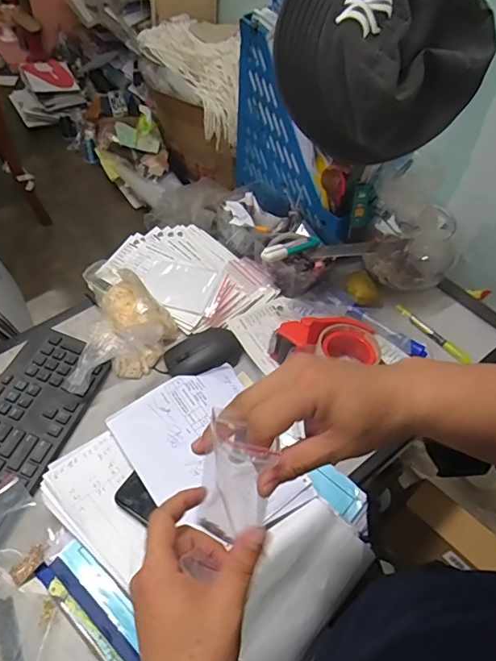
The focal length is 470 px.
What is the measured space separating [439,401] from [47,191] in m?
1.886

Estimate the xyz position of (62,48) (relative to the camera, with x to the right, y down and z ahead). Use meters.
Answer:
(-0.903, -1.359, 2.255)

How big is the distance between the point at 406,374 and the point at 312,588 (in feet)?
0.860

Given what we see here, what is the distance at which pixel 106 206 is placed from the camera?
1.894 m

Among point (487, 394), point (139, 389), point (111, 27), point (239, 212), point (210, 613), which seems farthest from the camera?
point (111, 27)

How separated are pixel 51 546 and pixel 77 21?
237.5 cm

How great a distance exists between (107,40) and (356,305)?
6.524 feet

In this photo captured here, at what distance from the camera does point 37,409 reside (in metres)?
0.587

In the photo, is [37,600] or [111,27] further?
[111,27]

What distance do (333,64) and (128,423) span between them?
460mm

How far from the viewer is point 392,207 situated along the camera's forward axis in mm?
685

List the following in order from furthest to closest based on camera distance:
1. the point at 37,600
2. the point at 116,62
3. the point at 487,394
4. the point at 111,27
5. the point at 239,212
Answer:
the point at 116,62 → the point at 111,27 → the point at 239,212 → the point at 37,600 → the point at 487,394

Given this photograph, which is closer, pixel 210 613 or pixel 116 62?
pixel 210 613

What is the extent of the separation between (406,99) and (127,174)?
1.559 m

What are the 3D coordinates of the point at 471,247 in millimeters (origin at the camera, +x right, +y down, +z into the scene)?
(655, -243, 1442)

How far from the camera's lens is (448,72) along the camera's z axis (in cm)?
52.3

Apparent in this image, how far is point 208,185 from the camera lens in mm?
1731

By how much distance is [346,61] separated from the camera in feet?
1.632

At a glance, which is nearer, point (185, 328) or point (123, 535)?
point (123, 535)

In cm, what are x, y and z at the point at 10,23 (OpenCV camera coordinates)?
(-116.9, -150.3, 227.6)

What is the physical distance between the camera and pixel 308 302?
2.409 ft

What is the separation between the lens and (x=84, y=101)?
6.870 feet

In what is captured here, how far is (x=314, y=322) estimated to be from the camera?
0.640 metres
